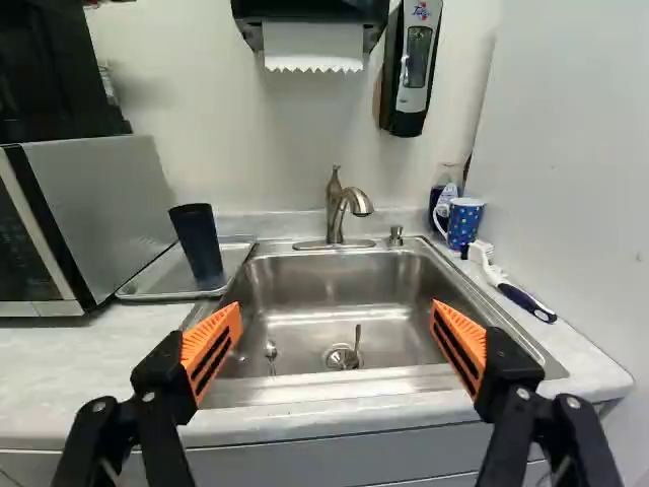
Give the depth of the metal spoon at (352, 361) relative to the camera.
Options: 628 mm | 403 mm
628 mm
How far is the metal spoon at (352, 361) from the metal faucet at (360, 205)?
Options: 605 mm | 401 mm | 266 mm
401 mm
